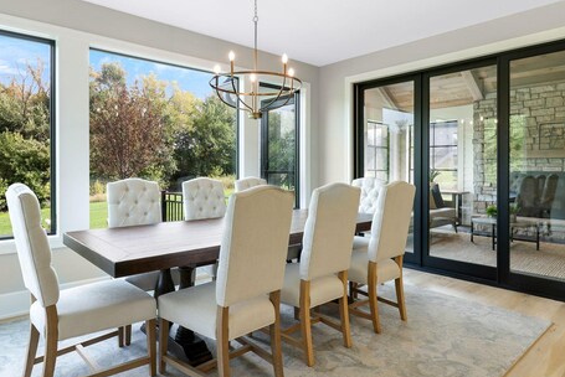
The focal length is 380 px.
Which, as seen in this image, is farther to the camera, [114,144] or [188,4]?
[114,144]

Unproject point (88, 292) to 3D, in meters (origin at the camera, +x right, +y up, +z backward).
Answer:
(-1.09, -0.58, -2.12)

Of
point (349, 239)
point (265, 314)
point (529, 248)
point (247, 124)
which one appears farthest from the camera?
point (247, 124)

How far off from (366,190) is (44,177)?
119 inches

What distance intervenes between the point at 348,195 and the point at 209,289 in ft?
3.30

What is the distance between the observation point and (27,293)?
3079 mm

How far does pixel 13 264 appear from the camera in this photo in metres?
2.99

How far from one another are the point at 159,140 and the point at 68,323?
286 cm

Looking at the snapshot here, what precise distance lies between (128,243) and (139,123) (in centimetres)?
242

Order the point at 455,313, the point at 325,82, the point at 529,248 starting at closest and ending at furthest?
the point at 455,313 < the point at 529,248 < the point at 325,82

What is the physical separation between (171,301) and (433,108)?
142 inches

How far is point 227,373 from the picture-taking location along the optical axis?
1.87 meters

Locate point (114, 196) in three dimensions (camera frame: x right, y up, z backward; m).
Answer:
(-1.30, -0.06, -2.89)

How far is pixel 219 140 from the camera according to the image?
4.66m

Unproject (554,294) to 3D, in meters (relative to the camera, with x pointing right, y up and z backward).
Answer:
(2.45, -0.95, -3.60)

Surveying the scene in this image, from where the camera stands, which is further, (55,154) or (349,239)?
(55,154)

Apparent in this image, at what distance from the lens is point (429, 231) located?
178 inches

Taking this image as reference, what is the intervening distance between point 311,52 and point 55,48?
9.55ft

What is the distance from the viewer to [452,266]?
4.31m

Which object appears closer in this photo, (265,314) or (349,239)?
(265,314)

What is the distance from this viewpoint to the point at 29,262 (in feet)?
5.81

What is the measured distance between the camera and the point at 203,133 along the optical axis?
4.61 meters

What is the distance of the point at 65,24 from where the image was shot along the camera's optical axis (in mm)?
3150
